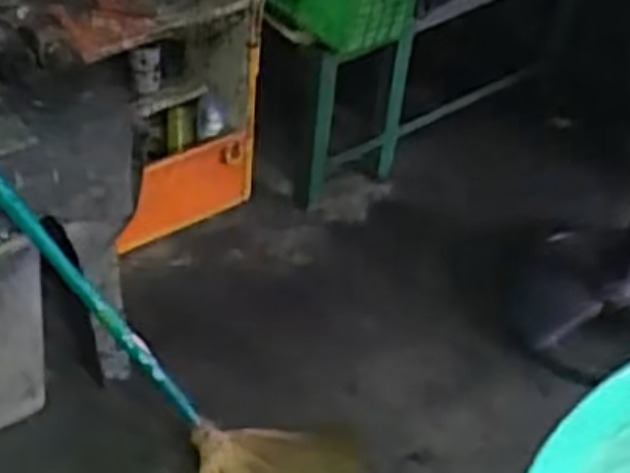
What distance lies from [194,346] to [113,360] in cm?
19.4

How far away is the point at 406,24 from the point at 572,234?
517 mm

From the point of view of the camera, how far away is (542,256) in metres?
1.914

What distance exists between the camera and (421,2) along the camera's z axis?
1.858 m

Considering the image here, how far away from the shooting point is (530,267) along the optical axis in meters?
1.905

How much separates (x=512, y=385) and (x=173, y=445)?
0.629 m

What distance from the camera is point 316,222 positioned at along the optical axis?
2119 mm

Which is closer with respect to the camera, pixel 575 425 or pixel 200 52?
pixel 575 425

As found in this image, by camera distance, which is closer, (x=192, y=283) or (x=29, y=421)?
(x=29, y=421)

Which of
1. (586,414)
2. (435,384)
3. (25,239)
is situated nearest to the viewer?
(586,414)

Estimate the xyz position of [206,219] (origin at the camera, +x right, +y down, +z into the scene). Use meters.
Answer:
(-0.226, -0.036, 2.040)

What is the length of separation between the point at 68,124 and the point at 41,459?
1.787 feet

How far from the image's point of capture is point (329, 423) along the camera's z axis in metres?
1.679

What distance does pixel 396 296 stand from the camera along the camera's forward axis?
1.900 meters

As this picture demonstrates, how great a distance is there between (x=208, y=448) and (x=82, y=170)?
0.470 metres

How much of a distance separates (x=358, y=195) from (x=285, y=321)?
1.308 feet

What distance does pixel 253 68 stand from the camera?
6.640 ft

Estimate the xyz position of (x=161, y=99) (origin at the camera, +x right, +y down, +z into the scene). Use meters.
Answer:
(-0.328, -0.289, 2.090)

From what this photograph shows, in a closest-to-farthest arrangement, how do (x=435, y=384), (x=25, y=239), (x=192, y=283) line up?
(x=25, y=239), (x=435, y=384), (x=192, y=283)

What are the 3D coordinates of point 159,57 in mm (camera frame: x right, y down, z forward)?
(-317, -362, 2006)

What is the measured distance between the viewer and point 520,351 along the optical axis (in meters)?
1.825

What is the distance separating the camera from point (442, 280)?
6.277 feet
